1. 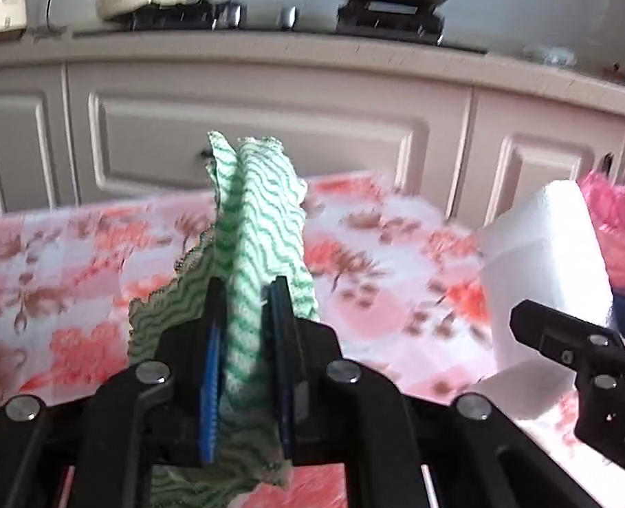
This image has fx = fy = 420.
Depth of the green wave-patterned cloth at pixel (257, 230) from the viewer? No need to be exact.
~4 inches.

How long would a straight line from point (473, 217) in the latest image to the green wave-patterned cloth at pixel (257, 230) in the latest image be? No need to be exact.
~24 inches.

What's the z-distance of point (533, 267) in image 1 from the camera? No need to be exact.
~6 inches.

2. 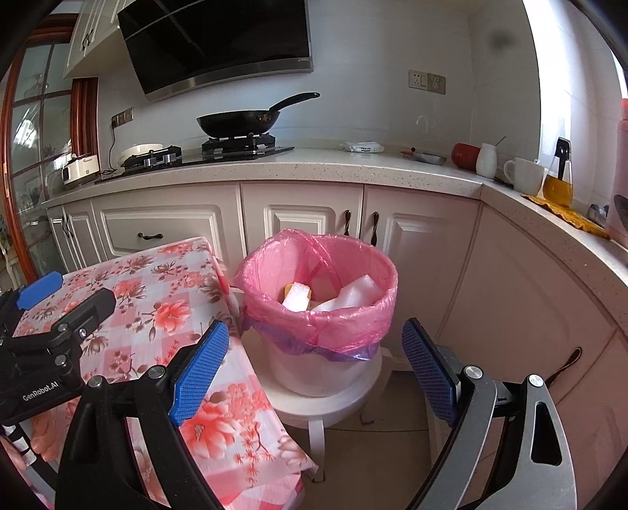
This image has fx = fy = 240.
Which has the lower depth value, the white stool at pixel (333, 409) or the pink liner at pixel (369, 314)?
The pink liner.

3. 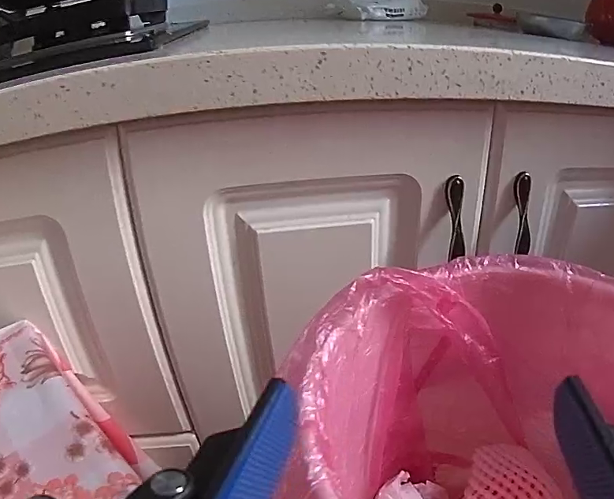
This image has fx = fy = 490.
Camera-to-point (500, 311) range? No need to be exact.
~11 inches.

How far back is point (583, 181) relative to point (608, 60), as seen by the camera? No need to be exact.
~3 inches.

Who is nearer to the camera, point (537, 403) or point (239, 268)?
Point (537, 403).

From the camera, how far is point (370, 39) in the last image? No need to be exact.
~13 inches.

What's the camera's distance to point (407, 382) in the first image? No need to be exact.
~11 inches.

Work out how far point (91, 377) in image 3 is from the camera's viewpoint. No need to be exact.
~17 inches.

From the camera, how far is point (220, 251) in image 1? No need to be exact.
~4 inches.

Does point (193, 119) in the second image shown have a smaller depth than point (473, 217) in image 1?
Nope.

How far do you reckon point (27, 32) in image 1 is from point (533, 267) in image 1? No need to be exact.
~63 inches.

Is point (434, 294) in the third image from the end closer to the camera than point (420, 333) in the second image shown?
Nope.

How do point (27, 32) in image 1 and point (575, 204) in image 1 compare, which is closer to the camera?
Point (575, 204) in image 1.

